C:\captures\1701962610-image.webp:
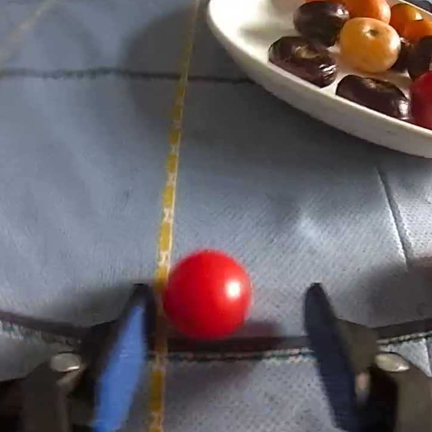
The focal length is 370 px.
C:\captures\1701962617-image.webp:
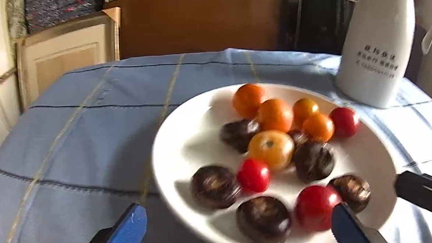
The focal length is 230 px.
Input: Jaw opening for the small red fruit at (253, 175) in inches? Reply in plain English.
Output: About 1.2 inches across.
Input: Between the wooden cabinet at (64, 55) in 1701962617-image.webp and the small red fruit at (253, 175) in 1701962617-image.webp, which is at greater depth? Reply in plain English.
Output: Farther: the wooden cabinet
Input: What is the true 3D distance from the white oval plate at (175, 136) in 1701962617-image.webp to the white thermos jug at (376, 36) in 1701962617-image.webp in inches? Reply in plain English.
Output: About 14.4 inches apart.
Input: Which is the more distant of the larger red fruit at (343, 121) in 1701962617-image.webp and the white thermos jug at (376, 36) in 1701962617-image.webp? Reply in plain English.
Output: It's the white thermos jug.
